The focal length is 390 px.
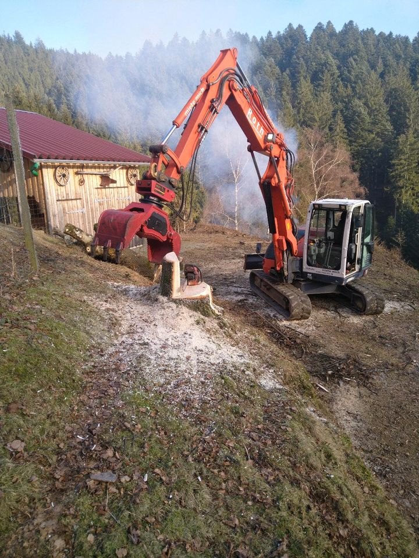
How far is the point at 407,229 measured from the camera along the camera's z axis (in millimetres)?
34688

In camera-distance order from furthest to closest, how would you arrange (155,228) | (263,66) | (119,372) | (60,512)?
(263,66), (155,228), (119,372), (60,512)

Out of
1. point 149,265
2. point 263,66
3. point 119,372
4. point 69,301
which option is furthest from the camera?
point 263,66

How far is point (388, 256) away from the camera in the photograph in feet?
58.6

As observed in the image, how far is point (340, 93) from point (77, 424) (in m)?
60.2

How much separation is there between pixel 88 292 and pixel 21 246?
3408 millimetres

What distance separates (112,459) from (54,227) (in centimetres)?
1042

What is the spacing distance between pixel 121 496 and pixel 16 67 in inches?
3782

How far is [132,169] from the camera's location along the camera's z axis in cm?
1577

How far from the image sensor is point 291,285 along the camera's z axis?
28.5ft

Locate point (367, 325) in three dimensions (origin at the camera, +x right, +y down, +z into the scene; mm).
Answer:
(3254, 965, 8094)

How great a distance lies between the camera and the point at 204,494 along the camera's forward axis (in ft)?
11.0

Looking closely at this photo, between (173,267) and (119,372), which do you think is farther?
(173,267)

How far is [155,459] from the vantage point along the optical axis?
3.60m

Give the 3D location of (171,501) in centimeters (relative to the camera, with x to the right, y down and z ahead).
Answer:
(-31, 183, 323)

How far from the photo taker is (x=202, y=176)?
38.8 metres

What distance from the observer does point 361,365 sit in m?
6.46

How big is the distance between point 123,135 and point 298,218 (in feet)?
97.1

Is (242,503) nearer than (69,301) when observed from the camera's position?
Yes

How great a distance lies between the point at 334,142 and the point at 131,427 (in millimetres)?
41000

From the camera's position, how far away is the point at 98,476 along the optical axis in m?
3.27

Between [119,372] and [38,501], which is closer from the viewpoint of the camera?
[38,501]

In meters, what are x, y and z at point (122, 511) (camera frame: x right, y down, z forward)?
(-0.67, 1.80, 3.04)
